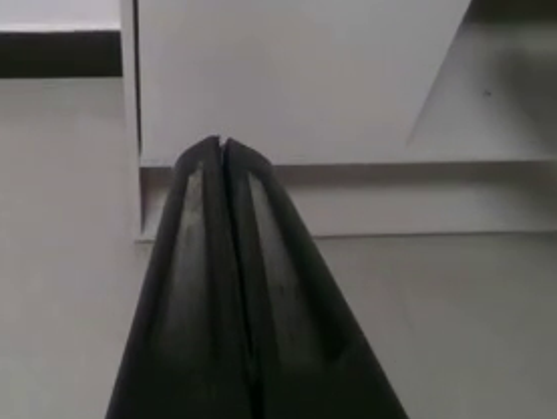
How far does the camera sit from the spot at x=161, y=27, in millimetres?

About 483 mm from the camera.

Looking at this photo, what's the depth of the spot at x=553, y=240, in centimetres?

Maybe 82.9 cm.

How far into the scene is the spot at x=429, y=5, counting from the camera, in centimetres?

Estimated at 51.2 cm.

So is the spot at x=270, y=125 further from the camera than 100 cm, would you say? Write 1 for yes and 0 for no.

0

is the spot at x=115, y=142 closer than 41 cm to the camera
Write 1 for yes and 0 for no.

0

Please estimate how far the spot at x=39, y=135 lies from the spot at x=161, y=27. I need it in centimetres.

Estimated: 35.5 cm.

